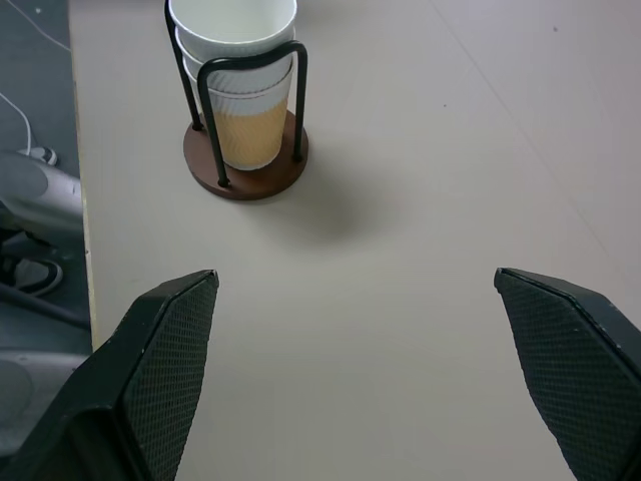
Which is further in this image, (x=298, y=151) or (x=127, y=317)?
(x=298, y=151)

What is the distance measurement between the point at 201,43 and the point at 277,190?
0.122 meters

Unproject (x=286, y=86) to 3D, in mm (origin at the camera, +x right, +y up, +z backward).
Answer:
(-18, 99, -253)

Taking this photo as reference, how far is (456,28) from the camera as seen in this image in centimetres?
43.3

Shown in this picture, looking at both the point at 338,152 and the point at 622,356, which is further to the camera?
the point at 338,152

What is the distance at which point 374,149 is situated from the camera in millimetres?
337

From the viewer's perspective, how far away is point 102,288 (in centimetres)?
26.2

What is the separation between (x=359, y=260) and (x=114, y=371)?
238mm

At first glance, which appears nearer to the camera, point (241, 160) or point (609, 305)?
point (609, 305)

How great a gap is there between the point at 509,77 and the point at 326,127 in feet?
0.694

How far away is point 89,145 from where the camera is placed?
0.312 m

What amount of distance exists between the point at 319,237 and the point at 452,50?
0.889ft

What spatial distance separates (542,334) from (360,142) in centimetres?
27.7

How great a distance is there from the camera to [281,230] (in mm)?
294

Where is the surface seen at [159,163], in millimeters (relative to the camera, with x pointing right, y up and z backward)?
(-121, 61, -310)

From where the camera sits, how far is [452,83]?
390mm

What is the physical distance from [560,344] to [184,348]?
7.3 centimetres

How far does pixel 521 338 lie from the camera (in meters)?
0.092

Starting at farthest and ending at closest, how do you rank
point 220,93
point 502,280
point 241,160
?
point 241,160 → point 220,93 → point 502,280

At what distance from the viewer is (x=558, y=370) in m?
0.077

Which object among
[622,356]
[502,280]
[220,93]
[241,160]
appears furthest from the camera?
[241,160]

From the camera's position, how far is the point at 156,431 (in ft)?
0.214

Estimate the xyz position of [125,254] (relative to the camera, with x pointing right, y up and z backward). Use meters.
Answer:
(-0.131, -0.009, -0.274)
